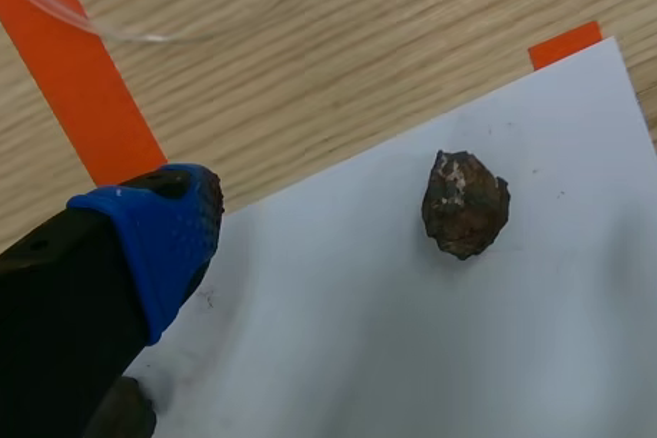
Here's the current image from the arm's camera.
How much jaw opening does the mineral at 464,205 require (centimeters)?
roughly 2.2 cm

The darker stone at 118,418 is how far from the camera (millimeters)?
roughly 147 mm

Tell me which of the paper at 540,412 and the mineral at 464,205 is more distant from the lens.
the paper

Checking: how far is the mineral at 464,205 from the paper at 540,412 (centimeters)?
roughly 7.5 cm

